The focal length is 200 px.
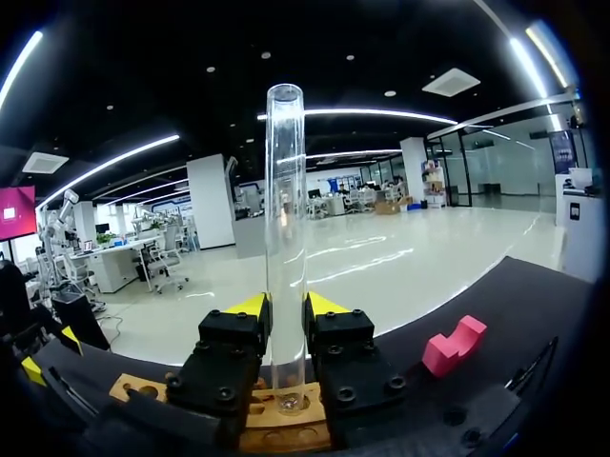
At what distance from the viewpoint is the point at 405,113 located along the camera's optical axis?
11.358 ft

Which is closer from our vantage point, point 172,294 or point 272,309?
point 272,309

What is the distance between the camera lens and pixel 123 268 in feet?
8.503

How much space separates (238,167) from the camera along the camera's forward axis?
537.5cm

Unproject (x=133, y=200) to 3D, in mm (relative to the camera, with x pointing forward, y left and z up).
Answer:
(4952, 5057, 677)

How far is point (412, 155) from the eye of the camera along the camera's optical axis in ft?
16.561

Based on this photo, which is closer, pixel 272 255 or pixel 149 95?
pixel 272 255

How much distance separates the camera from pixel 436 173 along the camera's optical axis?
178.38 inches

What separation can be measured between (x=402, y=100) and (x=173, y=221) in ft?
19.198

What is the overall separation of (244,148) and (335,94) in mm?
2528

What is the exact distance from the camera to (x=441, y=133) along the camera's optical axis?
13.598ft

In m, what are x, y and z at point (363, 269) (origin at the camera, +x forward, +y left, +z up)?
(2.353, -0.887, -0.604)

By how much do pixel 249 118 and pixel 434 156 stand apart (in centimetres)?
515.5

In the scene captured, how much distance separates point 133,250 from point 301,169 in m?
4.136

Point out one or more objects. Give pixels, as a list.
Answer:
- small pink block (454, 347)
- clear glass test tube (286, 237)
- wooden rack (143, 391)

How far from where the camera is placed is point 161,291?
235.0 cm

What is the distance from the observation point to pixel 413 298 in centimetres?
148.2

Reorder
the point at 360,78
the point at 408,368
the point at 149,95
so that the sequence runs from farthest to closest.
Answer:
the point at 360,78
the point at 149,95
the point at 408,368
